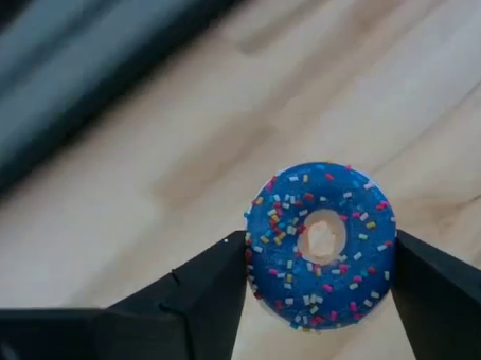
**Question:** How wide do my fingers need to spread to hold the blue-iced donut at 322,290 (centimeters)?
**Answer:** around 4.0 cm

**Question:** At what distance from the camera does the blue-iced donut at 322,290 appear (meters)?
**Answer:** around 0.091 m

